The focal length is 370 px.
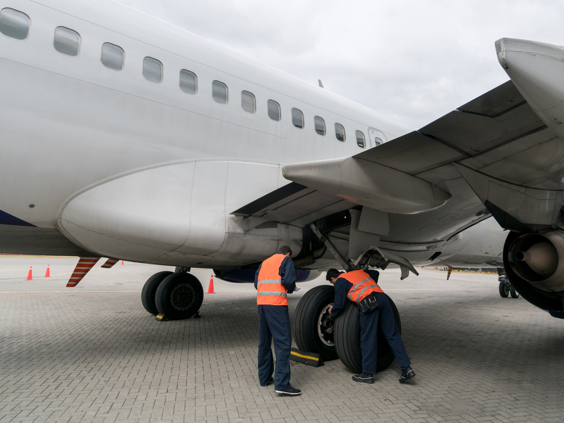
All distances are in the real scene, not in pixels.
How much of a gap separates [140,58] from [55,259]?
49.3 m

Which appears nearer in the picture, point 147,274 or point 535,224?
point 535,224

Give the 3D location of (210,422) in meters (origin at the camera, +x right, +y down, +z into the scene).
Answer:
(-0.57, 1.69, 2.97)

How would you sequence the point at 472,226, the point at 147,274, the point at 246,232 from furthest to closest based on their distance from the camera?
the point at 147,274 > the point at 472,226 > the point at 246,232

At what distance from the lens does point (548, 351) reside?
5543 mm

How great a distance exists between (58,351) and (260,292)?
3.19 meters

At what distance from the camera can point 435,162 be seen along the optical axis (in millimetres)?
3664

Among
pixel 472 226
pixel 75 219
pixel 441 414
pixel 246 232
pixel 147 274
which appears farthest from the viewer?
pixel 147 274

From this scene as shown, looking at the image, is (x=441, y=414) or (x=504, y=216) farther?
(x=504, y=216)

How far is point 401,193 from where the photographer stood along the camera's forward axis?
390cm

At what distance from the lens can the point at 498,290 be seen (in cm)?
1561

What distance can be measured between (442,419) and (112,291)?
1238 cm

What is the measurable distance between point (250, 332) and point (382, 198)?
154 inches

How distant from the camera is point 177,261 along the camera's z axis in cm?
513

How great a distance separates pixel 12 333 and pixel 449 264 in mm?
8645

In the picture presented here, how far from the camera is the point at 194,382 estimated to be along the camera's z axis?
3918 millimetres

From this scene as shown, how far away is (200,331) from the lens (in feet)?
21.6

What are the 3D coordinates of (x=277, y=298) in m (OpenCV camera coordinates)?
(-0.04, 0.91, 3.84)

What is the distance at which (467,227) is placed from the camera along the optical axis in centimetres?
619

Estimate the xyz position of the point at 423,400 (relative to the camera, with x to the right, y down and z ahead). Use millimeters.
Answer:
(1352, 1814, 3522)

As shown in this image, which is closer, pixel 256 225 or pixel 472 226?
pixel 256 225

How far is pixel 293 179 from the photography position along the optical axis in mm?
3647

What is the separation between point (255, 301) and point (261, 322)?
698cm
